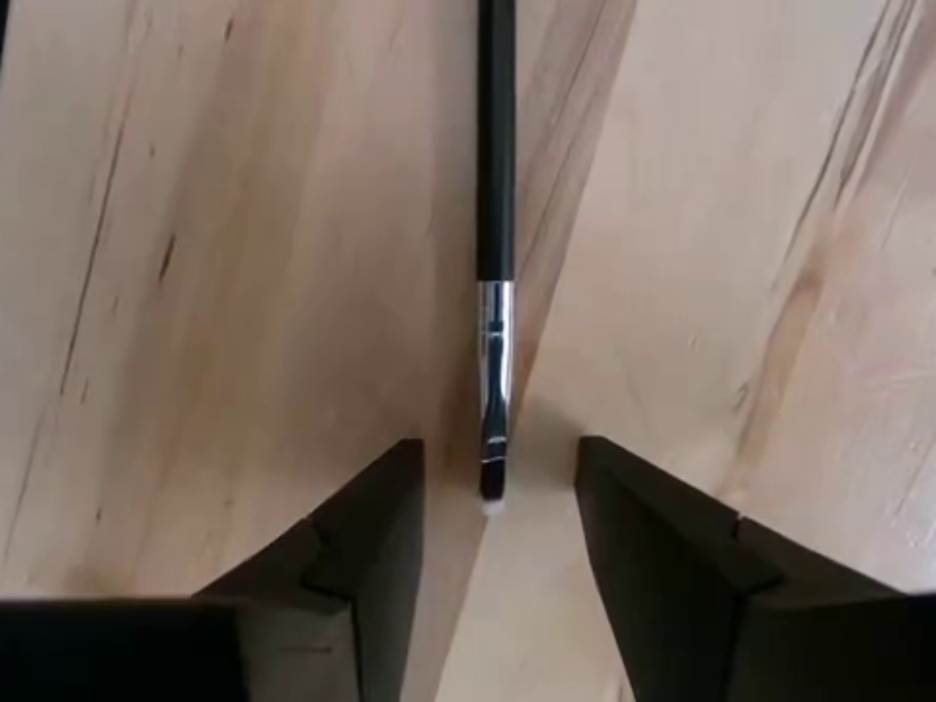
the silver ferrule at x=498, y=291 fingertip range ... 0.034 m
